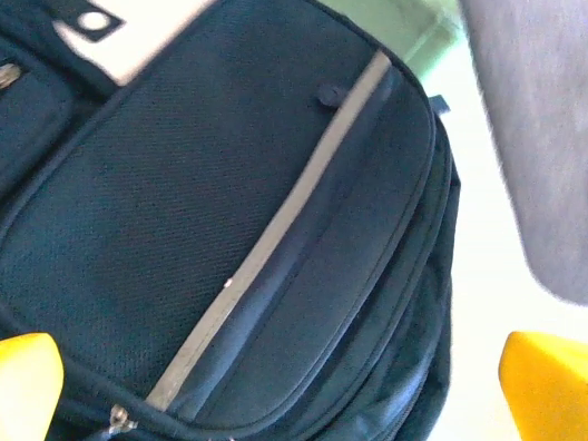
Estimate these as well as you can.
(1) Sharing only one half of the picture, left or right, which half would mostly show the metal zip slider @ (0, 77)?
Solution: left
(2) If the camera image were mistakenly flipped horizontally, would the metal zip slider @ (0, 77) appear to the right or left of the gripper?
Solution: right
